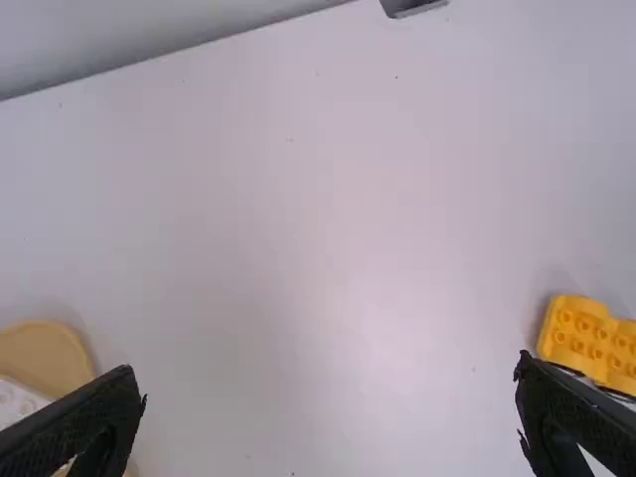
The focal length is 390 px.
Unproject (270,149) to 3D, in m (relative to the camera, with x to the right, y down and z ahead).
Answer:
(-0.047, -0.077, 0.324)

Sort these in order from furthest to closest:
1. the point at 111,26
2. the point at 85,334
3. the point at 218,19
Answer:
the point at 218,19 > the point at 111,26 > the point at 85,334

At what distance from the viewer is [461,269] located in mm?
320

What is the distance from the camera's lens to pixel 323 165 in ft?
1.069

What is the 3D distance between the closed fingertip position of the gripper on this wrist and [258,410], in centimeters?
21.2

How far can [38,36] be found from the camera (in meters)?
0.299

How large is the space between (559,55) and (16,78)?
1.622ft

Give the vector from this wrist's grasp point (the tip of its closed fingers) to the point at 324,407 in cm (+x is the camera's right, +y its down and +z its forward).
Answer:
(-0.2, 8.8, 19.2)

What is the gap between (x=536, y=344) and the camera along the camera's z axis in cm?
31.3

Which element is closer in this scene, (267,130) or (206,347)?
(206,347)

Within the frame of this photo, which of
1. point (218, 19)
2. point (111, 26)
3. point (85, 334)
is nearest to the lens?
point (85, 334)

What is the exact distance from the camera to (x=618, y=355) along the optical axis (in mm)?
296

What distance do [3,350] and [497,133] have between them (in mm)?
425

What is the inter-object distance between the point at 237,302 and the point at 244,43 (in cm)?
22.8

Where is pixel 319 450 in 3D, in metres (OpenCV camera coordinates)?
(-0.005, 0.151, 0.280)

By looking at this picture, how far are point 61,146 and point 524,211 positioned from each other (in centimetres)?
38.8

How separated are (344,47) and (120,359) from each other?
0.319 m

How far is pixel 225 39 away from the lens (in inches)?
13.44

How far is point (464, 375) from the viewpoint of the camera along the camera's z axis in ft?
0.992

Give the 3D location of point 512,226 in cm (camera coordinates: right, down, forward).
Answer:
(16.0, -1.4, 33.3)

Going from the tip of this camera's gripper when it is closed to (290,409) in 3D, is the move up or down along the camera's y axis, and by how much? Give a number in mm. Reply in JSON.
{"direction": "down", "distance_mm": 89}

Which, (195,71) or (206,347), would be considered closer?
(206,347)

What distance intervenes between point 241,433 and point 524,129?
350 millimetres

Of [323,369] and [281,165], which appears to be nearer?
[323,369]

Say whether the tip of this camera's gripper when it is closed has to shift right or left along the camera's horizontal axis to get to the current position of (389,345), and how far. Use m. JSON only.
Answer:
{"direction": "right", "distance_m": 0.048}

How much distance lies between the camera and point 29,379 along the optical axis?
10.39 inches

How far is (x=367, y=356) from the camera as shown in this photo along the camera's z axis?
0.976 feet
